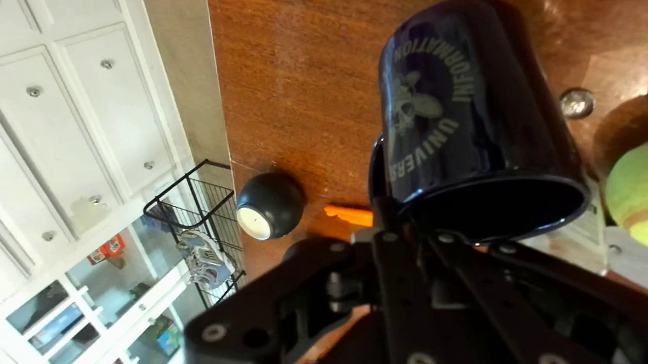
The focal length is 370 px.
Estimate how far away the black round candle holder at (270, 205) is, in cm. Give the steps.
Actual span ~ 6.7 cm
Edge pixels: (246, 182), (294, 229)
Span in pixels = sqrt((294 - 246)**2 + (229 - 182)**2) = 67 px
Depth = focal length * actual span / span in pixels = 370 * 6.7 / 67 = 37.0 cm
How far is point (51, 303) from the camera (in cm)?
140.6
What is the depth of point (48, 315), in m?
1.378
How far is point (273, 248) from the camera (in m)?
0.481
